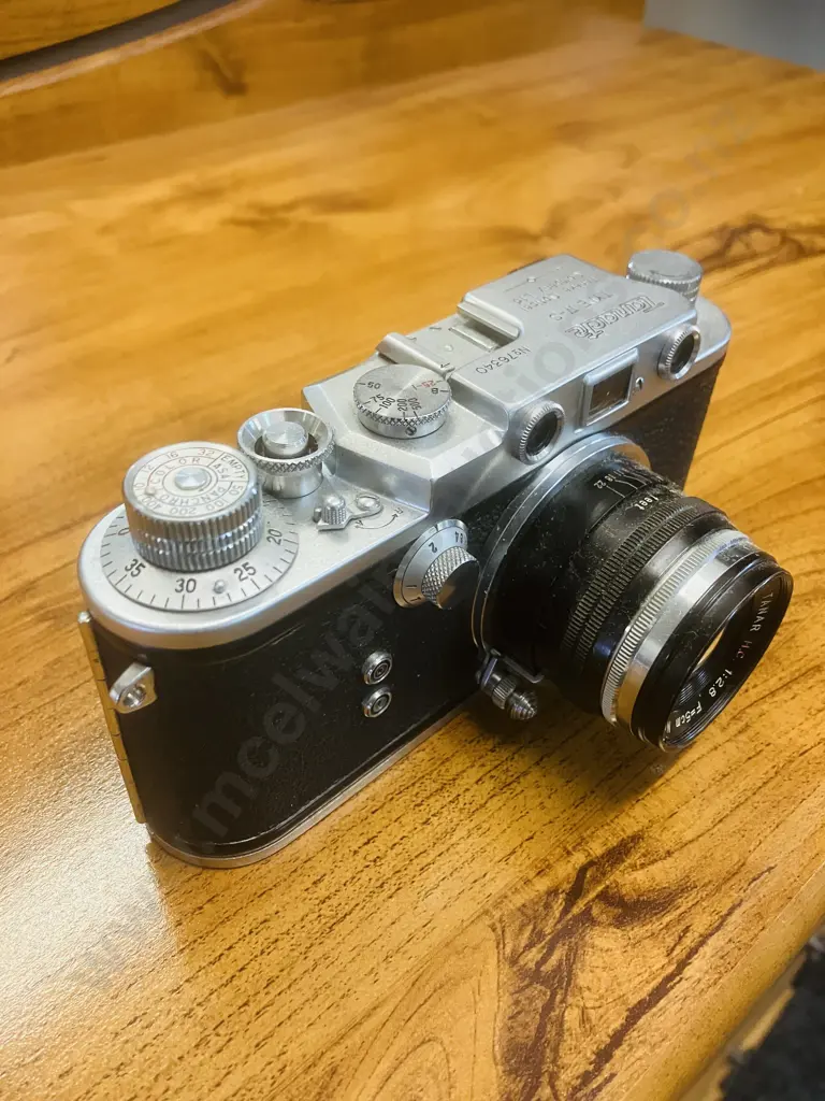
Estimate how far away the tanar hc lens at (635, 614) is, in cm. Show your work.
Edges: (522, 521), (741, 688)
True span ≈ 4.6 cm
Span in pixels = √((741 − 522)² + (688 − 521)²) = 275 px
Focal length ≈ 890 px
Depth = focal length × true span ÷ span in pixels = 890 × 4.6 ÷ 275 = 14.9 cm
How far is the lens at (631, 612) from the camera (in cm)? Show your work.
Edges: (506, 514), (737, 692)
True span ≈ 4.9 cm
Span in pixels = √((737 − 506)² + (692 − 514)²) = 292 px
Depth = focal length × true span ÷ span in pixels = 890 × 4.9 ÷ 292 = 14.9 cm
